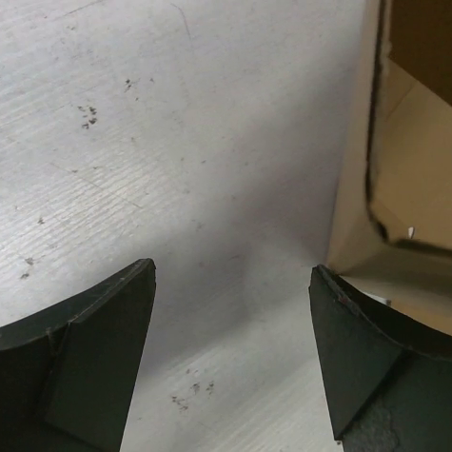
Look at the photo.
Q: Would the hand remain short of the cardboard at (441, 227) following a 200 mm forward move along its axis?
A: nope
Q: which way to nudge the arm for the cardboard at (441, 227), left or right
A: Right for the cardboard at (441, 227).
